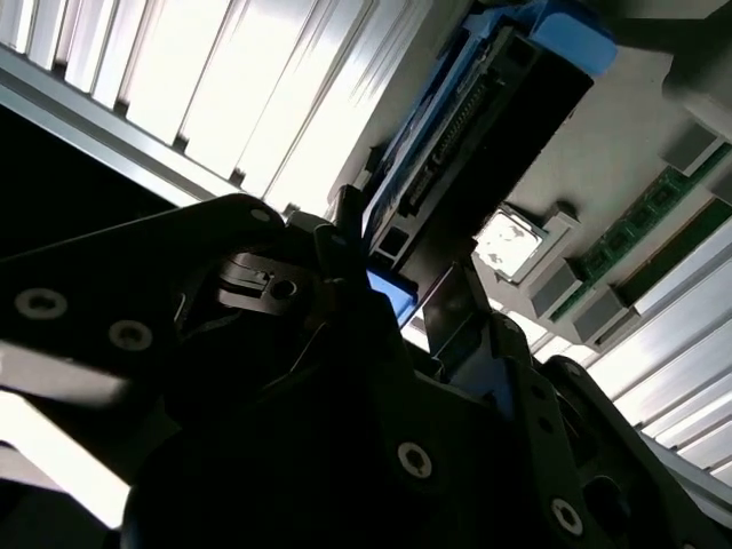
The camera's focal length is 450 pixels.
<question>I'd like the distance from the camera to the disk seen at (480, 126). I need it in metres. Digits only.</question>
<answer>0.107</answer>
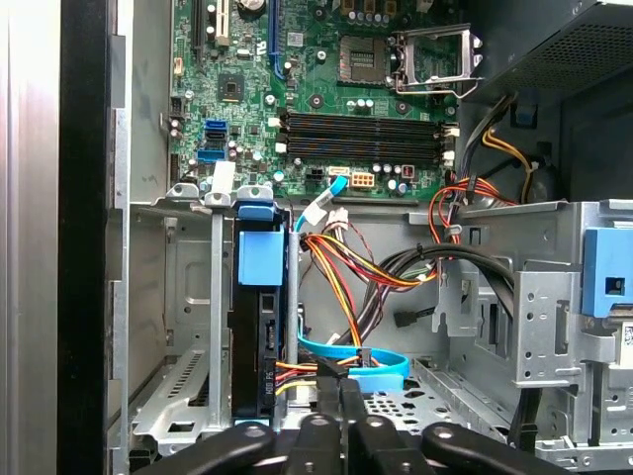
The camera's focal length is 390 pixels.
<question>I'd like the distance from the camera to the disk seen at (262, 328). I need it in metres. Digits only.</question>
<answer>0.196</answer>
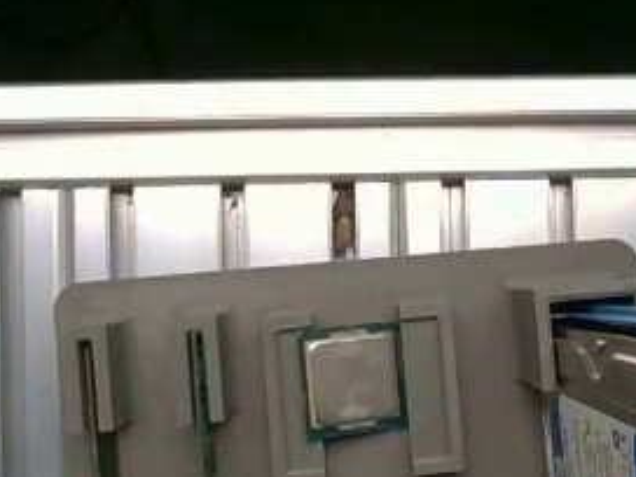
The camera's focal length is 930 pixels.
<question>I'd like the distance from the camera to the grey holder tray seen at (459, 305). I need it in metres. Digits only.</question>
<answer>0.326</answer>
